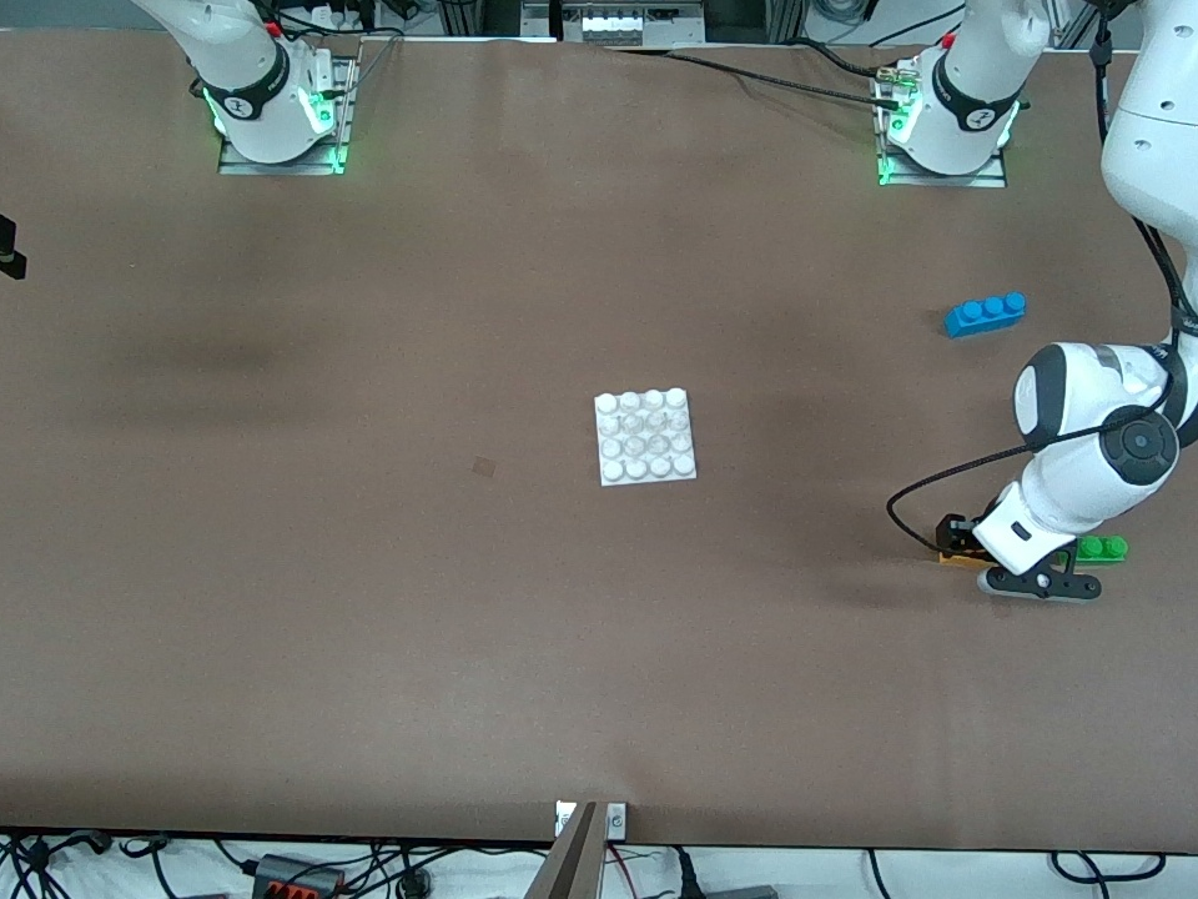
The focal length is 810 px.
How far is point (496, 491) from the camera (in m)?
1.10
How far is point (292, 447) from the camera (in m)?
1.12
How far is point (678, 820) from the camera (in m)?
0.96
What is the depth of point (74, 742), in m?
1.00
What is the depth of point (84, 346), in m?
1.17
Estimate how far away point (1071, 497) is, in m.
0.75
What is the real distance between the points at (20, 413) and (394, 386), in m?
0.52
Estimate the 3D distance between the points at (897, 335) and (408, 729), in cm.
85.1
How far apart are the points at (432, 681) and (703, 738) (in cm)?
34.3
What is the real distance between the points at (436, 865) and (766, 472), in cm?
63.7
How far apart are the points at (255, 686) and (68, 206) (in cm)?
80.2
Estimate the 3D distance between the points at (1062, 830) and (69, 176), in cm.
165.4
